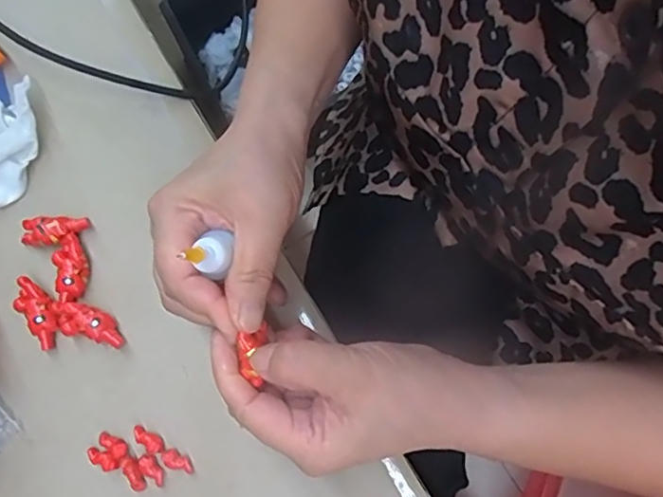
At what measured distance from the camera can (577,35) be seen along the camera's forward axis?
0.210 metres

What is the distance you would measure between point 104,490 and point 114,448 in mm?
25

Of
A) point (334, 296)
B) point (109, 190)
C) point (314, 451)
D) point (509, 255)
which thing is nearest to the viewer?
point (314, 451)

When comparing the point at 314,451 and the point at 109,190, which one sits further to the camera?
the point at 109,190

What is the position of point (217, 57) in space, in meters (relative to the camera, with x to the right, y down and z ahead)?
(-0.231, -0.387, 1.155)

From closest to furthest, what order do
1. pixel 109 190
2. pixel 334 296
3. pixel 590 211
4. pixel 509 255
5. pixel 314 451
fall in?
pixel 590 211 → pixel 314 451 → pixel 509 255 → pixel 109 190 → pixel 334 296

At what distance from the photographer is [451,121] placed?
0.868 feet

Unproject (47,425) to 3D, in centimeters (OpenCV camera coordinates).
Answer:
(-15.8, 9.9, 31.2)

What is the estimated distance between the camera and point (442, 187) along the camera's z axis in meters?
0.306

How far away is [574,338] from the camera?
0.409 metres

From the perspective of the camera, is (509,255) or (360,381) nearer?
(360,381)

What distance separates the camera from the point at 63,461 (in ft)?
1.008

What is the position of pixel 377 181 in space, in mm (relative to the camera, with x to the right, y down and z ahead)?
(32, -48, 412)

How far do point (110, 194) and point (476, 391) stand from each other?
0.237 metres

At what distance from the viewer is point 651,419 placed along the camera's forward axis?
269 mm

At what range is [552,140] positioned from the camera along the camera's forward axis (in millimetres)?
232

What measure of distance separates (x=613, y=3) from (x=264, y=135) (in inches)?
6.03

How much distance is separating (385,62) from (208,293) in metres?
0.140

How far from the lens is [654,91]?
0.647ft

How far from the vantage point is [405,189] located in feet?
1.319

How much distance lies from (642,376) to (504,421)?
0.073 m

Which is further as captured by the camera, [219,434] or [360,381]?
[219,434]

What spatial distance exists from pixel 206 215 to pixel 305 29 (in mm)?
133
